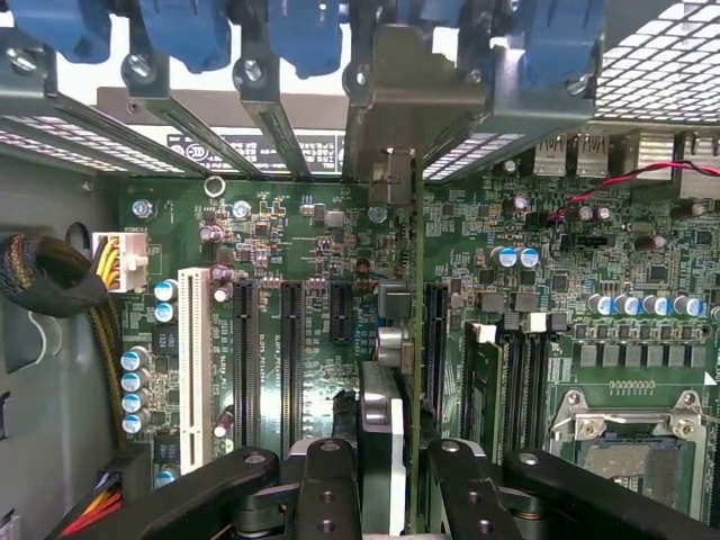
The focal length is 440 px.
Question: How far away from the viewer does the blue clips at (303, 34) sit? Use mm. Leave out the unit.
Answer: 70

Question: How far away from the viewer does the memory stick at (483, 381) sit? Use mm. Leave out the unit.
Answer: 181

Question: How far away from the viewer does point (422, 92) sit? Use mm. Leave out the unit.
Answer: 84

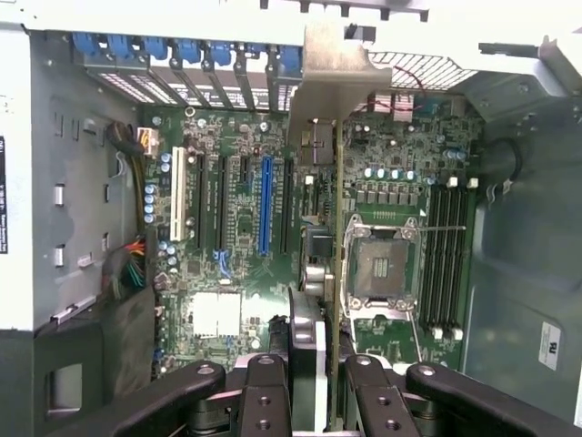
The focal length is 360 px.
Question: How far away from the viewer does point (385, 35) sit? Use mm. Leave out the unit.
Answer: 189

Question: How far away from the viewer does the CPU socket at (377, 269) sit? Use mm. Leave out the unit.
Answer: 352

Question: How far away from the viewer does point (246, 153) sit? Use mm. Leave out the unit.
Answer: 339

